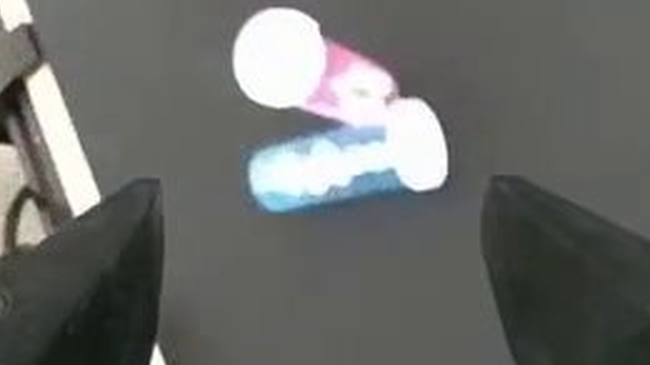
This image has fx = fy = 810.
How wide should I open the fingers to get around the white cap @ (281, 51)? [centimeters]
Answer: roughly 2.8 cm
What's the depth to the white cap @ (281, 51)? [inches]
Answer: roughly 9.1 in
